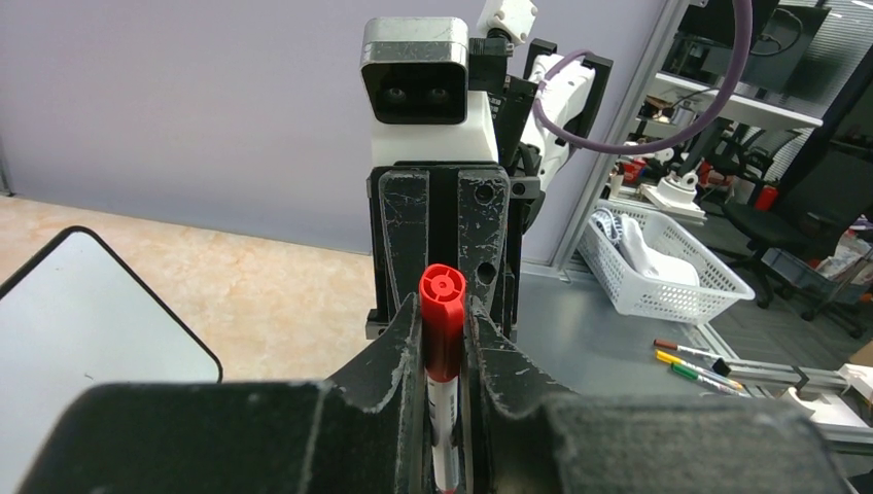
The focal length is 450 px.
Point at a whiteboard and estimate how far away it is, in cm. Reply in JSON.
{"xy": [92, 333], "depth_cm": 34.7}
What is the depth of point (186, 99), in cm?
70.5
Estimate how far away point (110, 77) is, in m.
0.68
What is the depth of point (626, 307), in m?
0.83
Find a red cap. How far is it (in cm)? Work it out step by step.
Location: (441, 285)
Edge pixels: (442, 265), (442, 381)
Apparent size = 381 - 265 = 116 px
True size ≈ 3.4 cm
Distance = focal length × true size / apparent size = 450 × 3.4 / 116 = 13.2 cm
